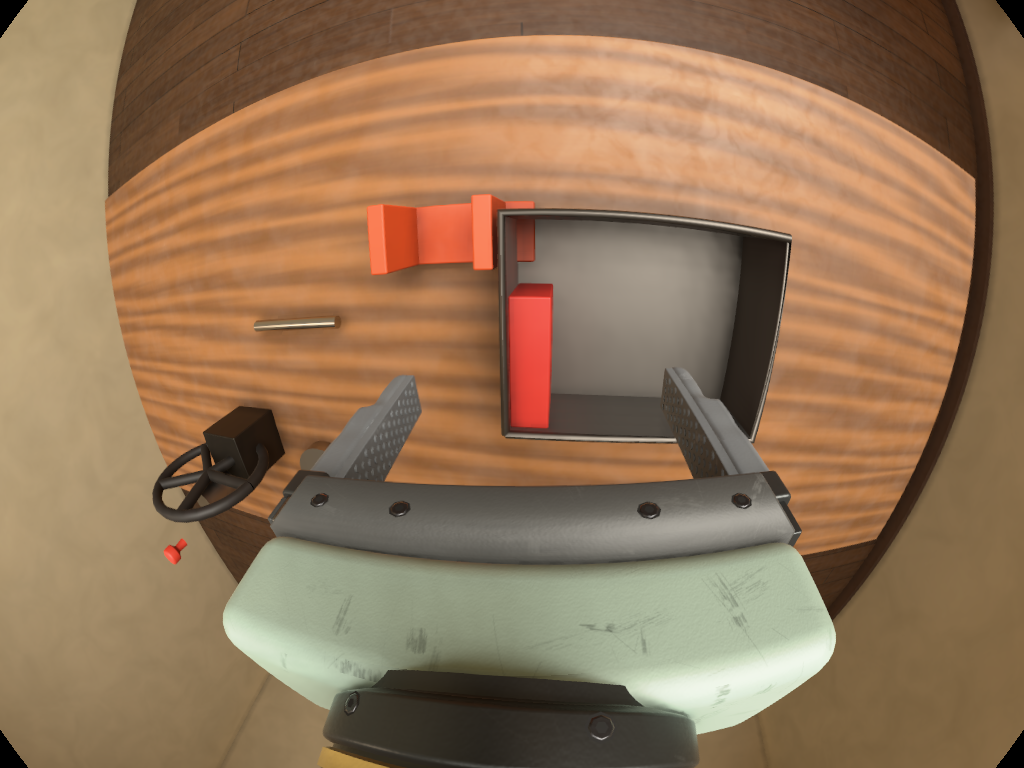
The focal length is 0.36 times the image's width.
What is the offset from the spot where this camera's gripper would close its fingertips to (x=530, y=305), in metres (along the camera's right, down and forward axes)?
(0.003, -0.066, 0.130)

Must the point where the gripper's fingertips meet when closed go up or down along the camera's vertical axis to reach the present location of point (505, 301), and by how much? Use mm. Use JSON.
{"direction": "up", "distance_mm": 67}

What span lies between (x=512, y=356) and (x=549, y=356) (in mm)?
31

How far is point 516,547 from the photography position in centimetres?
6.2

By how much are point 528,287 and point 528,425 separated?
12.7 cm

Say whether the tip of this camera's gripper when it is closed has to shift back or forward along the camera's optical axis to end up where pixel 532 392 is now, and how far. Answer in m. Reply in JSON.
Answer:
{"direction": "forward", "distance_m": 0.160}

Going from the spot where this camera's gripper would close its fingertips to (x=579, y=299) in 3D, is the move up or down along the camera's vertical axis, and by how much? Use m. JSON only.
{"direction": "up", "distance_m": 0.088}

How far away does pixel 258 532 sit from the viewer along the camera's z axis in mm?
1929

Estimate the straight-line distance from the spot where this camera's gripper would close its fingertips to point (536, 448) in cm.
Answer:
29.0

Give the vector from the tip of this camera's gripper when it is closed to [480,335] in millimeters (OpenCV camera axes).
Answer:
(-46, -55, 232)

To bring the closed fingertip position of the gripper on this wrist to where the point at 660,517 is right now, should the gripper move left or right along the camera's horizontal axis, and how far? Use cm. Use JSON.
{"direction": "right", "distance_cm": 1.7}

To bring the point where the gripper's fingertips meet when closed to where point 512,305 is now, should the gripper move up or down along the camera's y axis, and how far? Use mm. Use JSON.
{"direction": "up", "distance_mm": 66}

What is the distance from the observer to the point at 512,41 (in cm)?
26.3

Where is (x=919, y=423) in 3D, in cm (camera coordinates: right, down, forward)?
(68.1, 6.6, 34.9)

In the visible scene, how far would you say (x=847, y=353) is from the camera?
1.108 feet

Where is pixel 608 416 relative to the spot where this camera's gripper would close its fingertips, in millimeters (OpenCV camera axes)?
(83, 29, 192)

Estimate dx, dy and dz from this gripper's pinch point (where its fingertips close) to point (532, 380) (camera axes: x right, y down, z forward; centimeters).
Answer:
(0.6, -0.6, 15.5)

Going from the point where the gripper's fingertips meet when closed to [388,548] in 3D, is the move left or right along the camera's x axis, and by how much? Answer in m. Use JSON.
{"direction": "left", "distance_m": 0.035}

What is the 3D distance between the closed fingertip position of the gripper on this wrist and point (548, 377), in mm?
154

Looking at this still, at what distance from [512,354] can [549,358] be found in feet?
0.10
